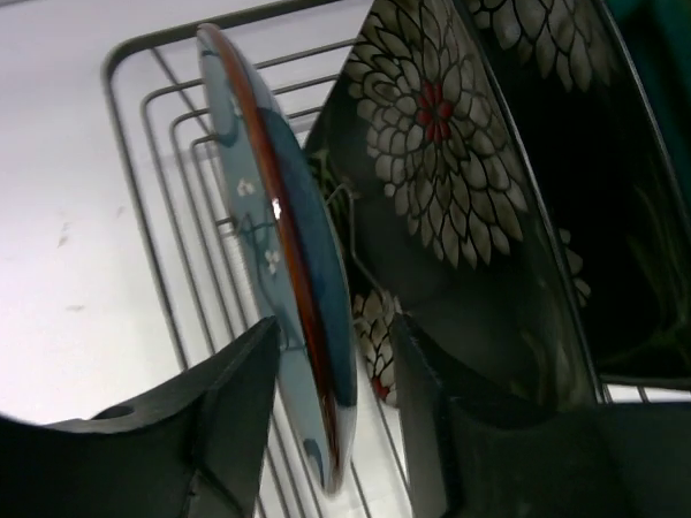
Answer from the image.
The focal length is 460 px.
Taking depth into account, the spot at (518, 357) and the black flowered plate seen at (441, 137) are 4 in apart.
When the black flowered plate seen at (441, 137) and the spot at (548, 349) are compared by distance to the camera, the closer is the spot at (548, 349).
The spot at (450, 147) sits 8 in from the camera.
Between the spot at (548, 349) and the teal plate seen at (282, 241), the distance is 4 in.
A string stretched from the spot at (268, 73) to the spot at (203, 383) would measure 13 in.
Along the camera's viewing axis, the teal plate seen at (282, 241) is 5 in out.
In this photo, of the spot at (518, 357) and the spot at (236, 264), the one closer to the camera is the spot at (518, 357).
